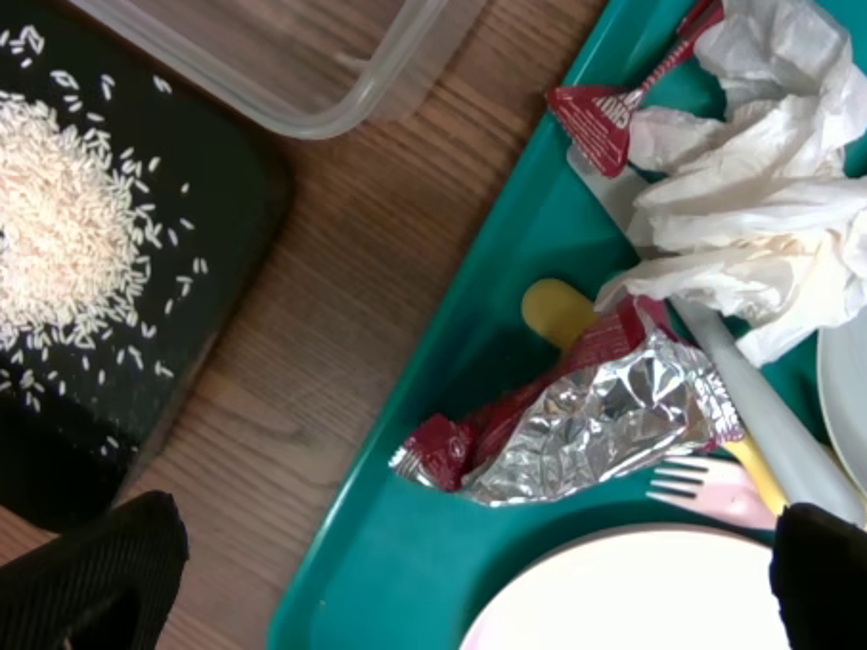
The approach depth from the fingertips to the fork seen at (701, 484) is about 12.1cm.
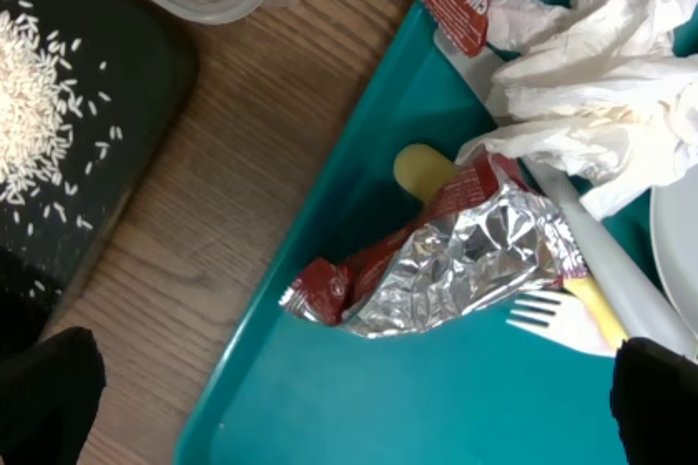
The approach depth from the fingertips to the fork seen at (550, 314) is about 12.3cm.
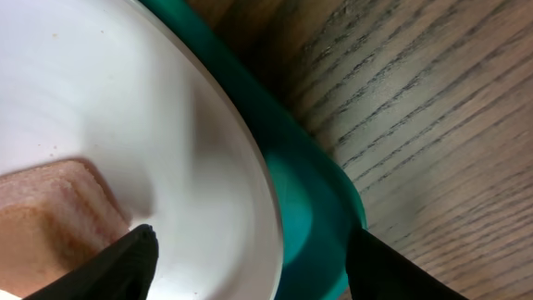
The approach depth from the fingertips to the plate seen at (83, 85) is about 1.2cm.
